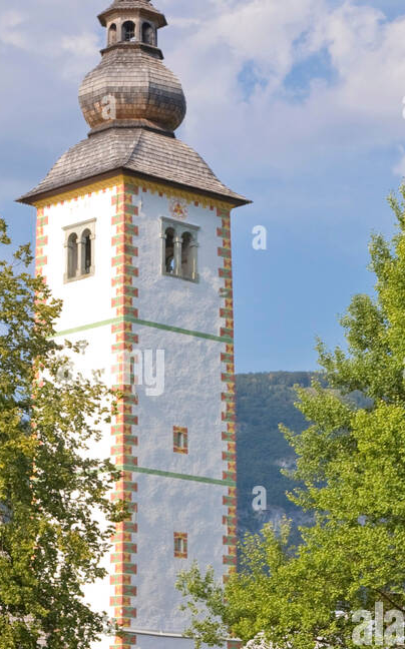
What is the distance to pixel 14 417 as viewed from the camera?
27206 mm

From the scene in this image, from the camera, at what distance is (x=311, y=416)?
2683cm

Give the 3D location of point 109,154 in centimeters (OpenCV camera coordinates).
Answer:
(-262, -478, 4366)

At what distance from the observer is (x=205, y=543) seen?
137 feet

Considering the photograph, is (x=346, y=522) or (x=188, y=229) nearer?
(x=346, y=522)

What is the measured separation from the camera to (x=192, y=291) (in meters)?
43.7

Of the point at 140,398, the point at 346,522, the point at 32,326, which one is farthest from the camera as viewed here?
the point at 140,398

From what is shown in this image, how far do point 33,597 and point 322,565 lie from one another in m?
5.30

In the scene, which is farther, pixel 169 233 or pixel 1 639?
pixel 169 233

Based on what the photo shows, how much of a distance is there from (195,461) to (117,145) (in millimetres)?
9220

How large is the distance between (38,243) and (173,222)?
411 centimetres

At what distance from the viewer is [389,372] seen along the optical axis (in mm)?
25729

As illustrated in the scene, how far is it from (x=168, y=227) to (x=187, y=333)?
3.07 meters

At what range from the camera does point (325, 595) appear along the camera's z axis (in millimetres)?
23996

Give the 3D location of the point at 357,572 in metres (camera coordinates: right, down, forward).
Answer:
(2.38, 3.82, 23.69)

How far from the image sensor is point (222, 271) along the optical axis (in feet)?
147

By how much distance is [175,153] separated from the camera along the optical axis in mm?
44998

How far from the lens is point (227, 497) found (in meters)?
43.0

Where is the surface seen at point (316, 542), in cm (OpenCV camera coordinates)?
(181, 346, 2440)

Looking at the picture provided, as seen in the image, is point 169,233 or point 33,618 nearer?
point 33,618

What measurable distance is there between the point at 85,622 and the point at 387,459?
277 inches

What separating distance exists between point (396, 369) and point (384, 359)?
0.52 m

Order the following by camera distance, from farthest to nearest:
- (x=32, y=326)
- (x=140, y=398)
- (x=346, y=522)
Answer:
(x=140, y=398) → (x=32, y=326) → (x=346, y=522)
